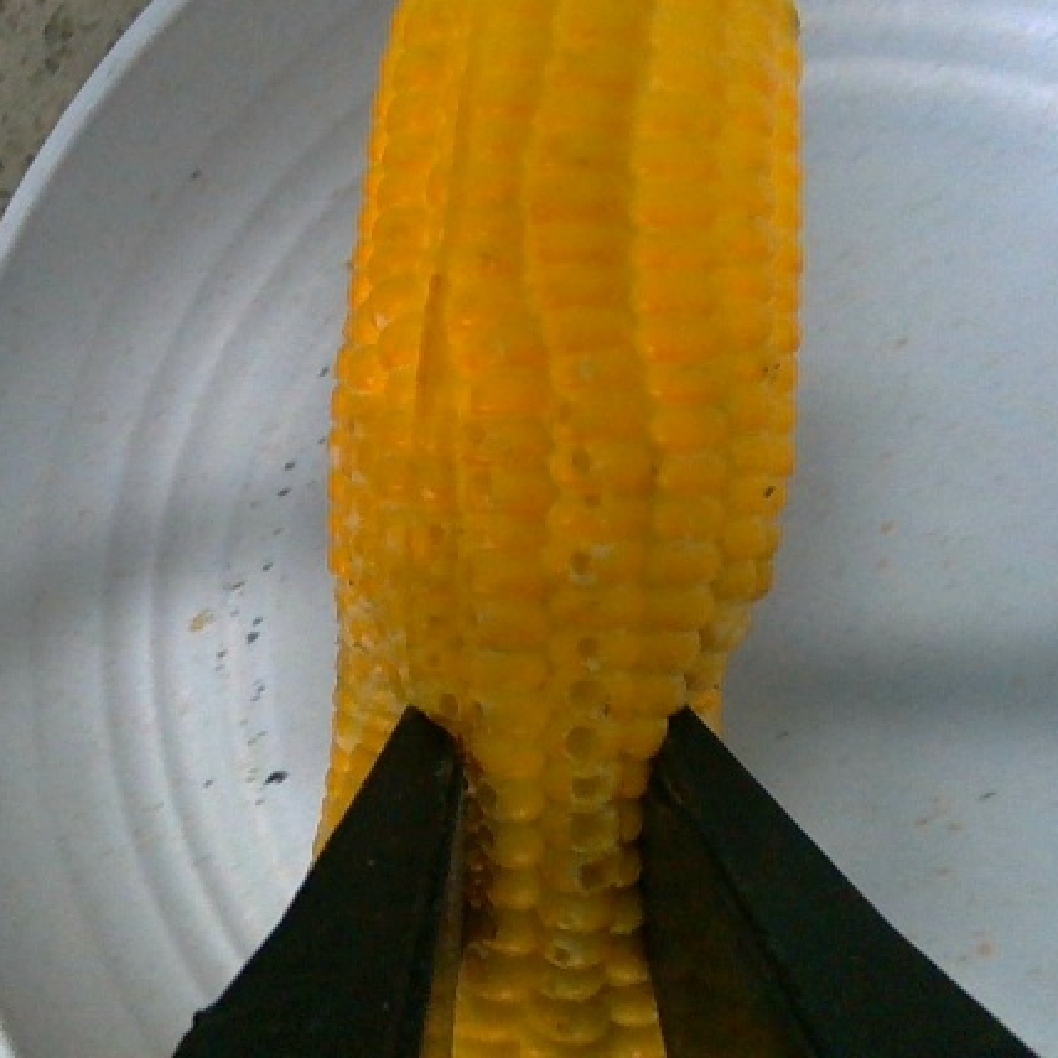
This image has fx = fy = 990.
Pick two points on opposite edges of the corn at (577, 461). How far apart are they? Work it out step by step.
Physical size ≈ 4.0 cm
Opposite edges: (332, 451), (788, 470)
Apparent size = √((788 - 332)² + (470 - 451)²) = 456 px
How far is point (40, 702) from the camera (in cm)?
12.8
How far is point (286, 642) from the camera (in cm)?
13.7
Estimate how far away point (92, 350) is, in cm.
11.7
